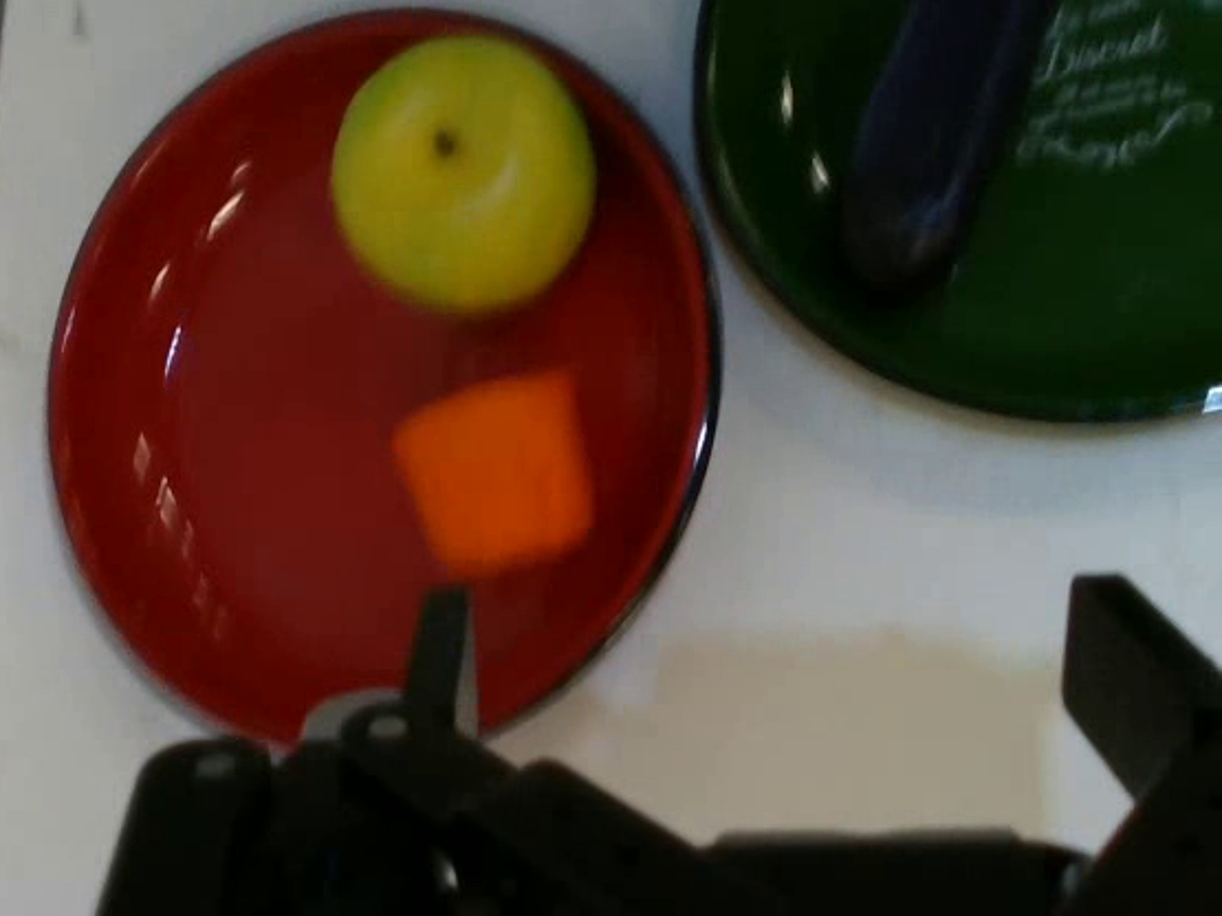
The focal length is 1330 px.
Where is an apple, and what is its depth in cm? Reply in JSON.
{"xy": [461, 172], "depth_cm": 40.2}
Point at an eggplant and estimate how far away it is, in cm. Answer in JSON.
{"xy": [958, 78], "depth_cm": 38.4}
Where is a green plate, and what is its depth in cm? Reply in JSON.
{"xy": [1135, 309], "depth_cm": 39.0}
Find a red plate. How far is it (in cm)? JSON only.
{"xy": [188, 456], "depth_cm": 48.9}
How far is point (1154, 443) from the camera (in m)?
0.384
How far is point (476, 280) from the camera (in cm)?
40.9
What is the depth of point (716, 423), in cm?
40.7
